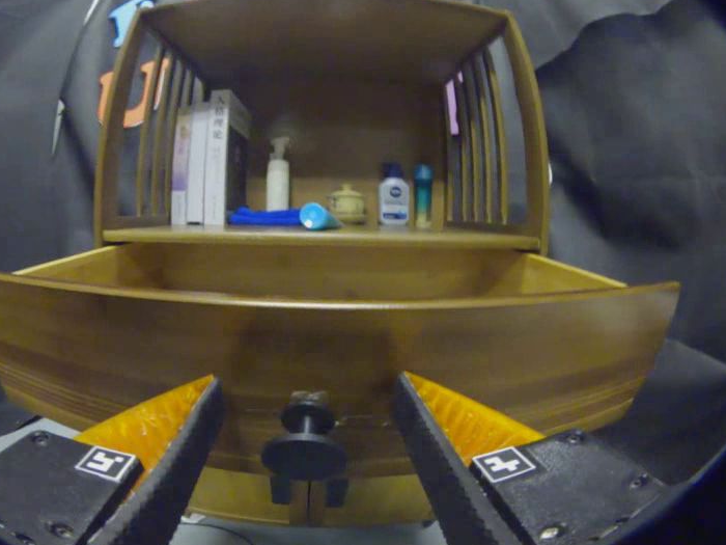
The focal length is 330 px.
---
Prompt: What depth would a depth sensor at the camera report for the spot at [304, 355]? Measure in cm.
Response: 13.6

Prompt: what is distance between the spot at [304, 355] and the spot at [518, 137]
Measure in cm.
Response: 98.3

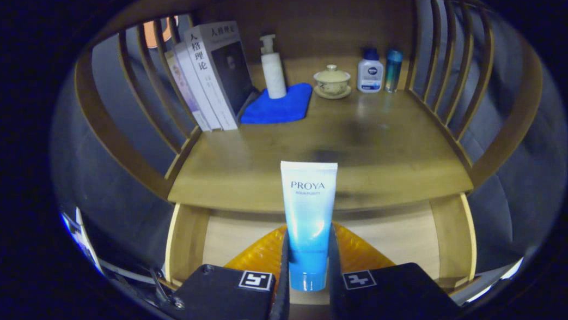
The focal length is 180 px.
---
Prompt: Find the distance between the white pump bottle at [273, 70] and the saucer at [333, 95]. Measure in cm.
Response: 15.3

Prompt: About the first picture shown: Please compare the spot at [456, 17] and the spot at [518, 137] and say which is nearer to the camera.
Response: spot at [456, 17]

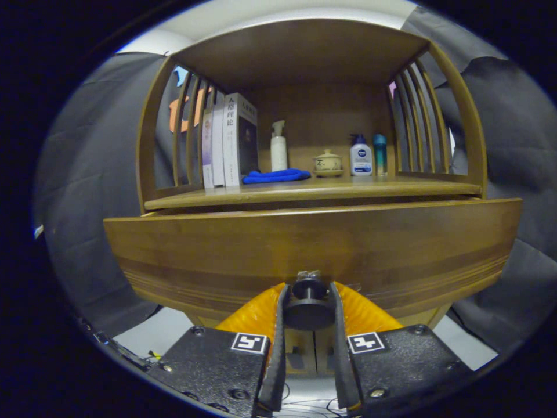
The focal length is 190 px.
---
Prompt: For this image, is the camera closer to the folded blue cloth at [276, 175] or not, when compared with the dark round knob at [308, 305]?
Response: Nope.

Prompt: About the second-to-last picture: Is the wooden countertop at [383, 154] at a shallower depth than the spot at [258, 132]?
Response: Yep.

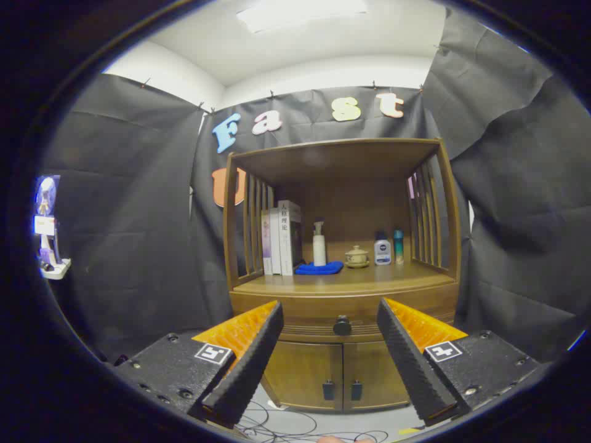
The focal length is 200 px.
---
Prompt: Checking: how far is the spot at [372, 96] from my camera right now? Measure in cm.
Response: 112.4

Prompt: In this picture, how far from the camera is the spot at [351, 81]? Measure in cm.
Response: 123.9

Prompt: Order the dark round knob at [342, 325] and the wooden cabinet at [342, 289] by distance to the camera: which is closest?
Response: dark round knob

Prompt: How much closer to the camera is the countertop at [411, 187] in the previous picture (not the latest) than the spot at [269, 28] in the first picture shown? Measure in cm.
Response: 21.2

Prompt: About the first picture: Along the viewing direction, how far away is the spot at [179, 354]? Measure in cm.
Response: 13.0

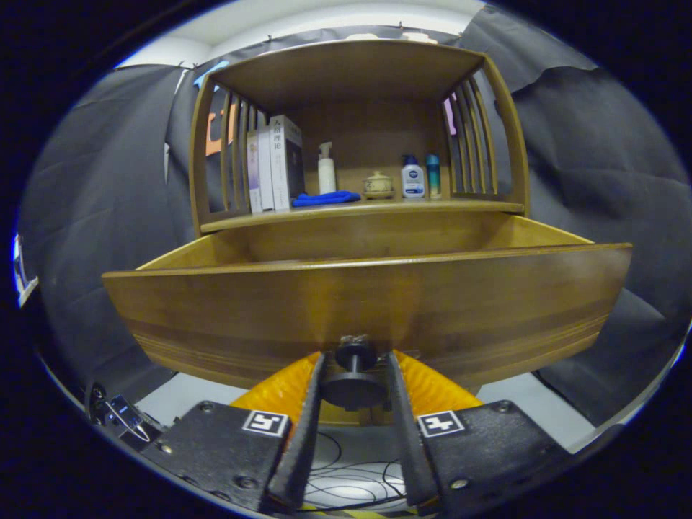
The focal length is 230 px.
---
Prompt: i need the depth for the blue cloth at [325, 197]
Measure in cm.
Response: 51.1

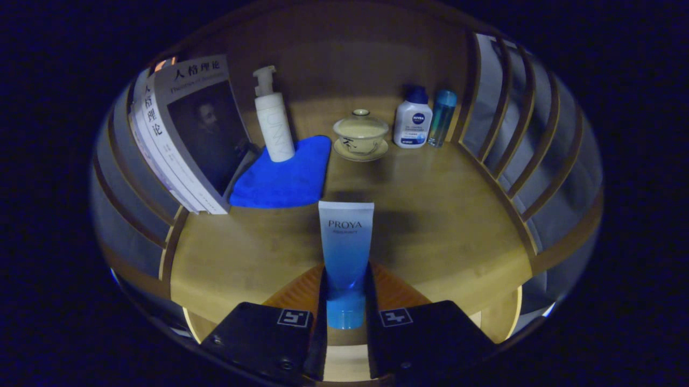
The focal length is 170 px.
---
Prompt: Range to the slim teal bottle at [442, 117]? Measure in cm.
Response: 25.3

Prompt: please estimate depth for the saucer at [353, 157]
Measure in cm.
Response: 24.5

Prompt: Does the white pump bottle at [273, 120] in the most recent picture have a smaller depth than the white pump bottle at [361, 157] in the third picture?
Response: Yep.

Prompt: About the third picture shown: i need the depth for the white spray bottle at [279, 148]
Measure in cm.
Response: 49.5

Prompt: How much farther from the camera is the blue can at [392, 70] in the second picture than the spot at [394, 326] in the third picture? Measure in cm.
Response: 25.5

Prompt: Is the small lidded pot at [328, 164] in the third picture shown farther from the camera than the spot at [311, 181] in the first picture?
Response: Nope.

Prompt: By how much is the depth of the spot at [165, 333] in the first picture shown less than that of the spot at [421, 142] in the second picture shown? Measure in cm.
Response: 11.0

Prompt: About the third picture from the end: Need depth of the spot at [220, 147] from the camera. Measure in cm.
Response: 128.5

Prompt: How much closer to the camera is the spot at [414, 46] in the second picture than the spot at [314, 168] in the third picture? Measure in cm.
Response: 24.7

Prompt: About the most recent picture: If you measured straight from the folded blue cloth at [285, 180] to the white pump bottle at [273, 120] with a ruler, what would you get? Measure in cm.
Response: 10.6

